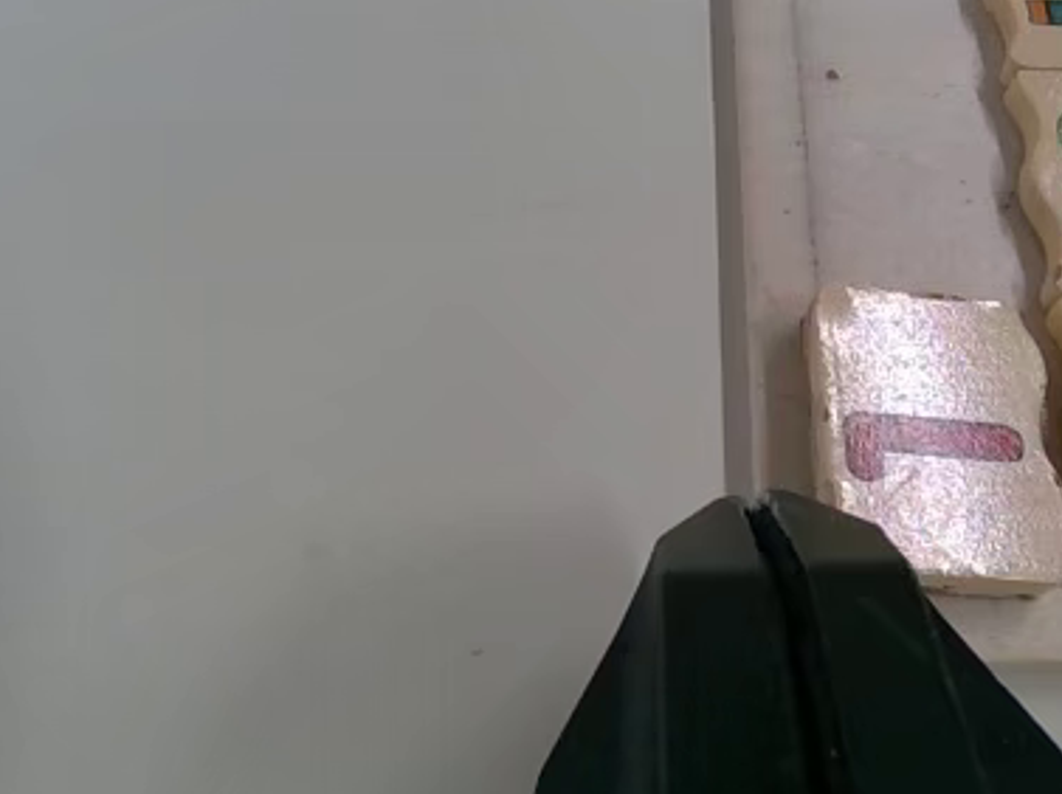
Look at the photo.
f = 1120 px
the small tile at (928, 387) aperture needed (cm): 2.7
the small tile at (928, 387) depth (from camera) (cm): 12.9
